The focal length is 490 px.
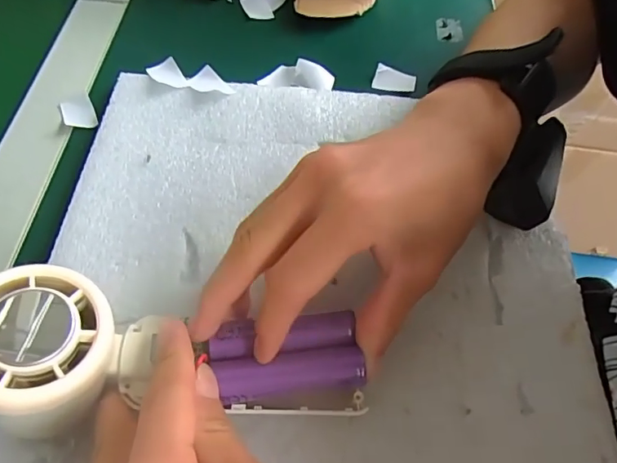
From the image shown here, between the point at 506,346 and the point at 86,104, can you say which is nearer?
the point at 506,346

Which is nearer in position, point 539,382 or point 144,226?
point 539,382

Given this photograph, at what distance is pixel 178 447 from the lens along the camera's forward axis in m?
0.150

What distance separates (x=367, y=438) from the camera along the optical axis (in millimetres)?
221

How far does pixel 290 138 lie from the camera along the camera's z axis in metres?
0.312

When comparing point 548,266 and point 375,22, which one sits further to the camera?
point 375,22

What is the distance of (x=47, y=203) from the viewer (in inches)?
11.27

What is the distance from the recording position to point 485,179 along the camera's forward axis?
0.735 ft

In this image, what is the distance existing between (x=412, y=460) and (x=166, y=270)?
0.150 meters

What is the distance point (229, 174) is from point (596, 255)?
3.671 ft

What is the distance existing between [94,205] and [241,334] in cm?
12.5

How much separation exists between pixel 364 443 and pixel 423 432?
0.027 metres

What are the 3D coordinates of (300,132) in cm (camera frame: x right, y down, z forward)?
(-0.5, -6.2, 31.4)

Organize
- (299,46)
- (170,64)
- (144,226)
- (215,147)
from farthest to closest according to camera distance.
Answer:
(299,46), (170,64), (215,147), (144,226)

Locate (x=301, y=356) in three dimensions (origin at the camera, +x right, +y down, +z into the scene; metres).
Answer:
(-0.003, 0.054, 0.213)

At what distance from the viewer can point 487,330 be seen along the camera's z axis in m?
0.252

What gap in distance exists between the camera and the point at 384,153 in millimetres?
202

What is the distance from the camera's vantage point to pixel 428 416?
0.228 metres

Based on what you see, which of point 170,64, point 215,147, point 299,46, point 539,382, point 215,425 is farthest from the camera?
point 299,46

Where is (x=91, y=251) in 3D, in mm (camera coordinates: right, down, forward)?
(-116, 11, 259)

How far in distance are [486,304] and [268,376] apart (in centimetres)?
12.4

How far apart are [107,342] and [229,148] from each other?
155 millimetres

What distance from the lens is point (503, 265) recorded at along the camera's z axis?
0.895ft
